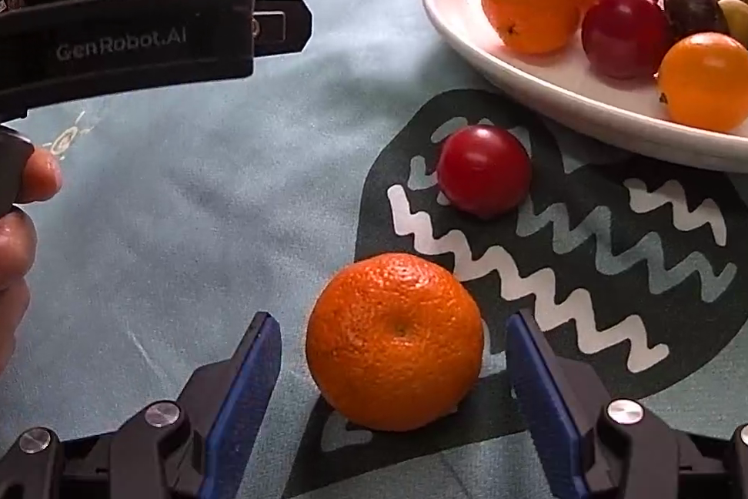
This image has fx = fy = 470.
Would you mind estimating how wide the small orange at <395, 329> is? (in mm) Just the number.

43

